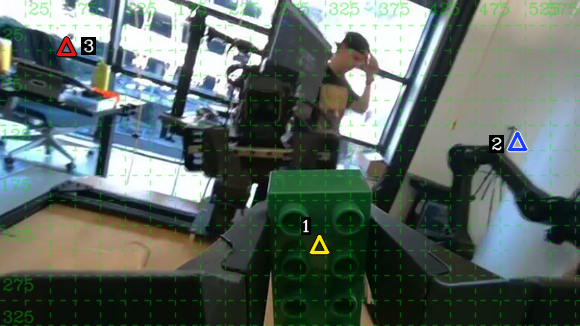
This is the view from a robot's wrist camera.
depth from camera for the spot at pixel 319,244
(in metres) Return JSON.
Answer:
{"estimate_m": 0.1}
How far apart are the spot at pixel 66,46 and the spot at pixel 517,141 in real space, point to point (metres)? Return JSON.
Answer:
{"estimate_m": 4.9}
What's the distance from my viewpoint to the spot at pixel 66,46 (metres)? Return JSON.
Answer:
{"estimate_m": 3.0}
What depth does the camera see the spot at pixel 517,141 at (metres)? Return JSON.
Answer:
{"estimate_m": 3.2}
